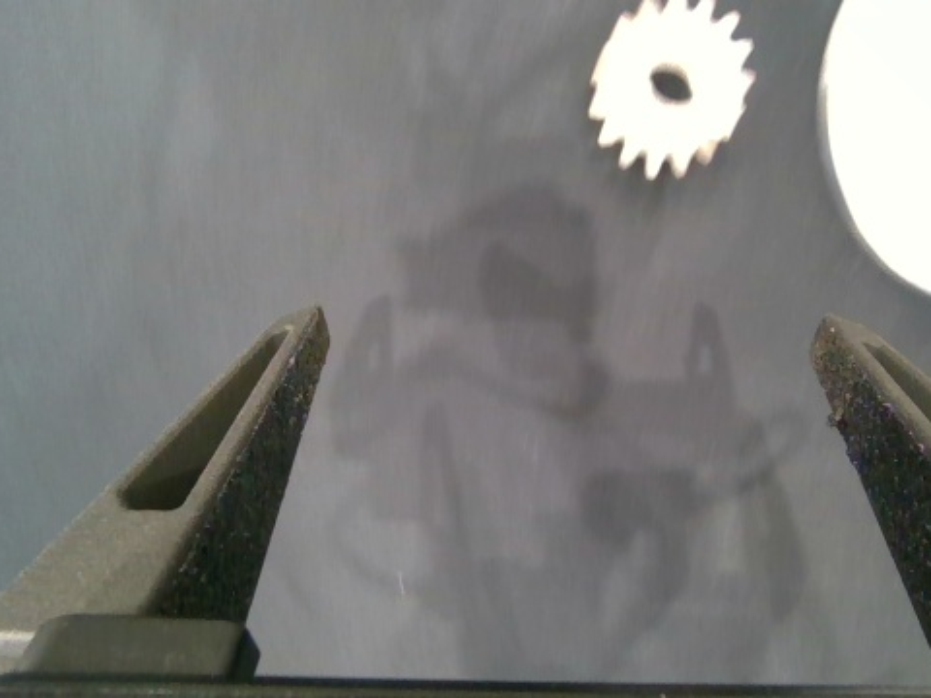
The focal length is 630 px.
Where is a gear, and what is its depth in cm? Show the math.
Pixel: (666, 39)
Edges: (602, 51), (737, 119)
Size in pixels = √((737 − 602)² + (119 − 51)²) = 151 px
Real size ≈ 4.2 cm
Depth = focal length × real size ÷ size in pixels = 630 × 4.2 ÷ 151 = 17.5 cm
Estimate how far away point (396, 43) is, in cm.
18.4
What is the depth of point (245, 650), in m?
0.063
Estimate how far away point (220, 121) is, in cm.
18.6
